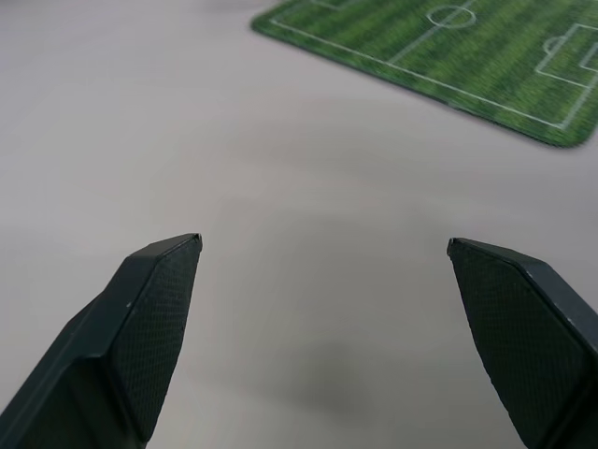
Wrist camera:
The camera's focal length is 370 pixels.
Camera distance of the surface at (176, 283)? 3.2 inches
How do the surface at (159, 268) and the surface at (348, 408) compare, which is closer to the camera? The surface at (159, 268)
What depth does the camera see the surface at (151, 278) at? 2.7 inches
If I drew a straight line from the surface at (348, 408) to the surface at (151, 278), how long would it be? 2.6 inches
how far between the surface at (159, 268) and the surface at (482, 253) 2.8 inches
